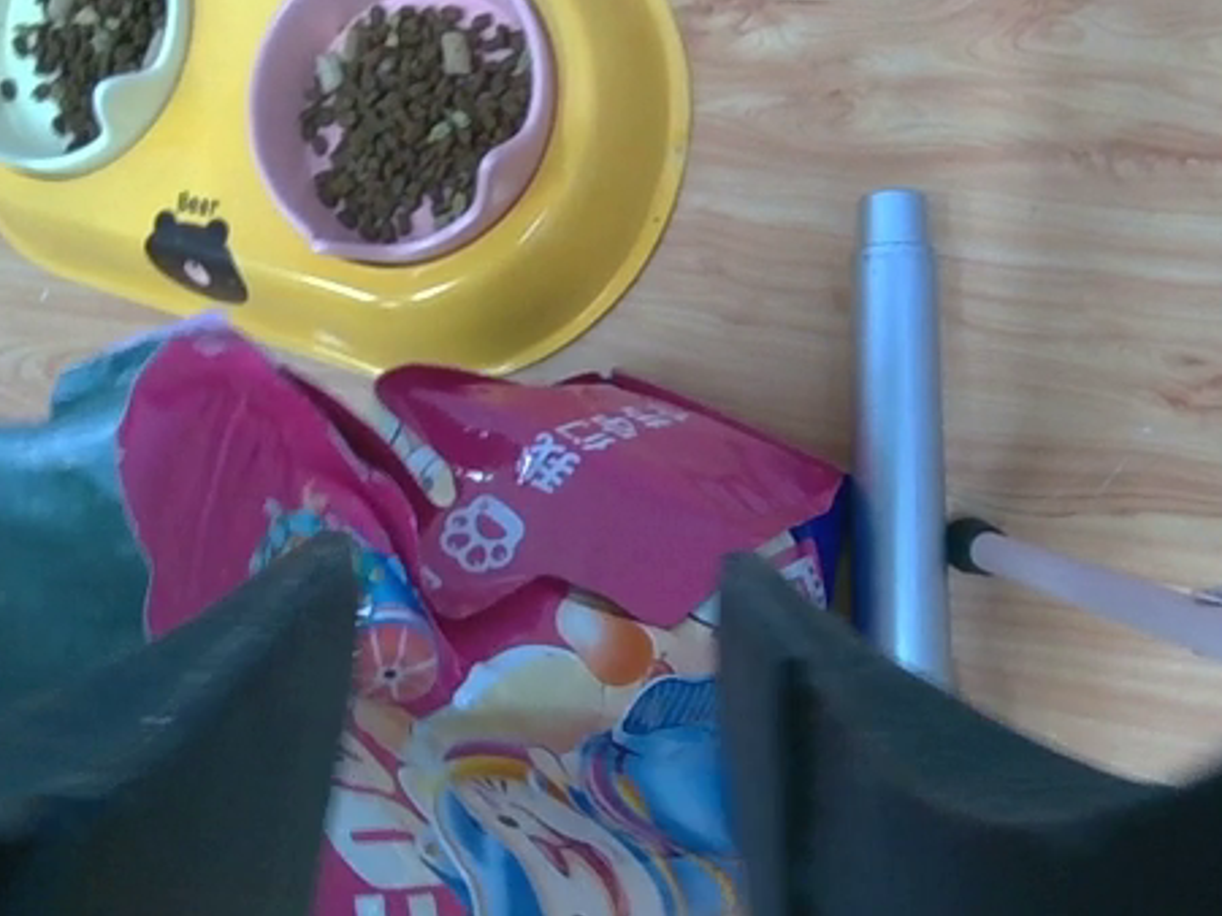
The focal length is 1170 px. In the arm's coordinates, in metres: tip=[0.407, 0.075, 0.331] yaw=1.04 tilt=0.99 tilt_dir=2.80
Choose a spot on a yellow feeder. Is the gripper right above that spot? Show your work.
Yellow feeder: pixel (147, 212)
Spot straight below the gripper: (795, 536)
Gap right in the image ≈ -0.265 m
Gap up in the image ≈ 0.138 m
Image right, in the arm's axes = (cos(yaw), sin(yaw)) = (cos(1.04), sin(1.04)) = (0.506, 0.862)
Image up, in the arm's axes = (-sin(yaw), cos(yaw)) = (-0.862, 0.506)
Move = gap right × image right + gap up × image up = -0.265 × (0.506, 0.862) + 0.138 × (-0.862, 0.506) = (-0.253, -0.159) m
New position = tip + move = (0.407, 0.075) + (-0.253, -0.159) = (0.154, -0.084) m
Distance to move = √((-0.253)² + (-0.159)²) = 0.299 m
Lined up (within 0.02 m)? 0.299 ≥ 0.02, so no
